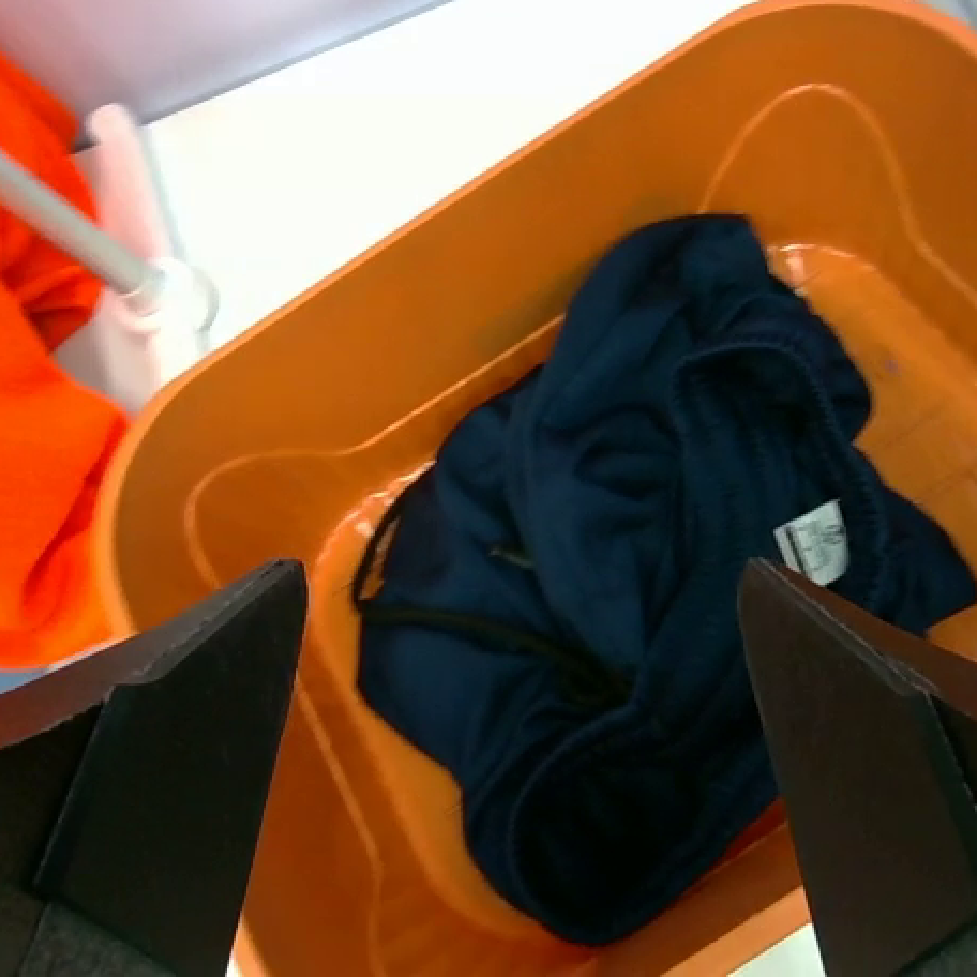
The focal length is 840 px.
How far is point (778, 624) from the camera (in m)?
0.131
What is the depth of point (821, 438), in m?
0.346
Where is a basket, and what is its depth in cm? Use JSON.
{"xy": [907, 78], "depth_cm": 33.3}
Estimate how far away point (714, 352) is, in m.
0.338
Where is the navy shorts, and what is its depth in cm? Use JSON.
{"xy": [671, 592], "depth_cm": 35.3}
